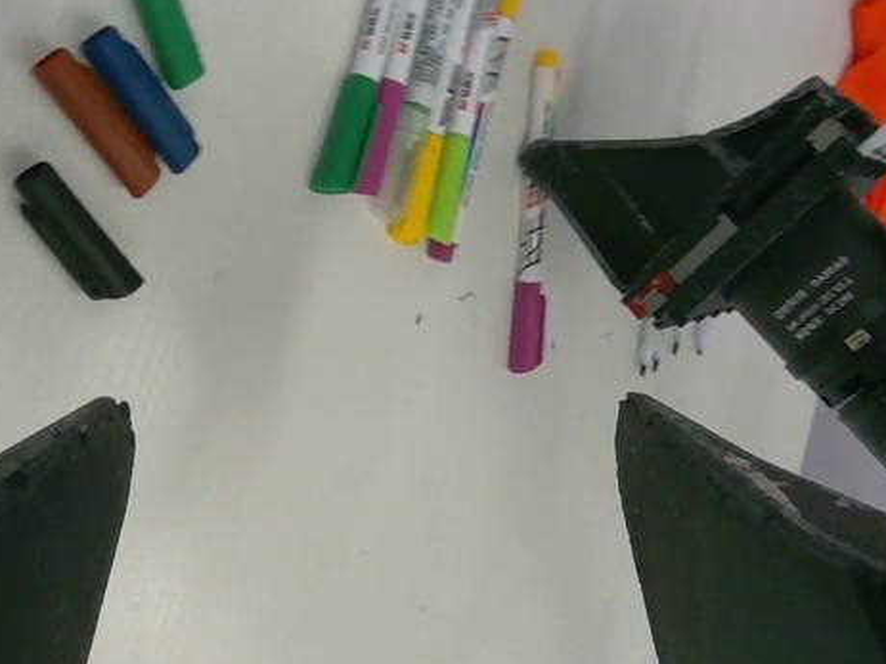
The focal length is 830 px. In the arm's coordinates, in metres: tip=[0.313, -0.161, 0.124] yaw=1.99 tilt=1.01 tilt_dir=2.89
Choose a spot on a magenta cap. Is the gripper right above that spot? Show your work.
Magenta cap: at (527, 337)
Spot straight below the gripper: (81, 327)
Gap right in the picture ≈ 0.203 m
Gap up in the picture ≈ -0.031 m
Picture right, in the arm's axes = (cos(yaw), sin(yaw)) = (cos(1.99), sin(1.99)) = (-0.407, 0.913)
Picture up, in the arm's axes = (-sin(yaw), cos(yaw)) = (-0.913, -0.407)
Move = gap right × picture right + gap up × picture up = 0.203 × (-0.407, 0.913) + (-0.031) × (-0.913, -0.407) = (-0.054, 0.198) m
New position = tip + move = (0.313, -0.161) + (-0.054, 0.198) = (0.259, 0.037) m
Length of the move = √((-0.054)² + 0.198²) = 0.205 m
Lined up (within 0.02 m)? 0.205 ≥ 0.02, so no
